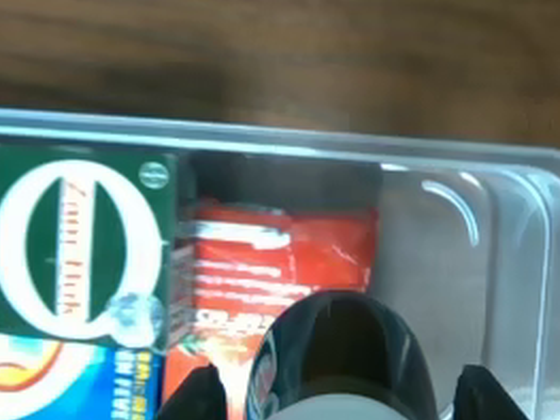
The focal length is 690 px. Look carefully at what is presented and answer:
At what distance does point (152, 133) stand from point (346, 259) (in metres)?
0.076

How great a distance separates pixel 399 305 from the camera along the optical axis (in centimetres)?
27.3

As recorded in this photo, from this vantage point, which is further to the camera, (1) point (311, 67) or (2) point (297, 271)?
(1) point (311, 67)

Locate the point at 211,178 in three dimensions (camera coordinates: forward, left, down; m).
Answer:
(0.277, 0.026, -0.013)

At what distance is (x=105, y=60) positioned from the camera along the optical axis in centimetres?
27.9

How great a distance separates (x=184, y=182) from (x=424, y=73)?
104mm

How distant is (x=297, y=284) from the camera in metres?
0.238

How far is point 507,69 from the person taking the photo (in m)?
0.259

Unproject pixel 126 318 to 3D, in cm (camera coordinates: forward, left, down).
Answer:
(22.5, 4.7, 3.4)

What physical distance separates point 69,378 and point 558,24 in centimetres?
22.7

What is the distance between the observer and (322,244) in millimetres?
238

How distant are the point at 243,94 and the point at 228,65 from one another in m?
0.013

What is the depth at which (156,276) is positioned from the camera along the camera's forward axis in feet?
0.729

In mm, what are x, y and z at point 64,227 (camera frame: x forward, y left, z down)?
(226, 67, 5)

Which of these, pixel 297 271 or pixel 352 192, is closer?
pixel 297 271

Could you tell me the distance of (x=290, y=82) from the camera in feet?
0.887

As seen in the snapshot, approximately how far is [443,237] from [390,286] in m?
0.029

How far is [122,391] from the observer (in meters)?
0.260

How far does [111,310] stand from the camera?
0.225 metres

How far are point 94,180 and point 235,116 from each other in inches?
2.78

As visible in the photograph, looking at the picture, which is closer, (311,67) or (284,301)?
(284,301)
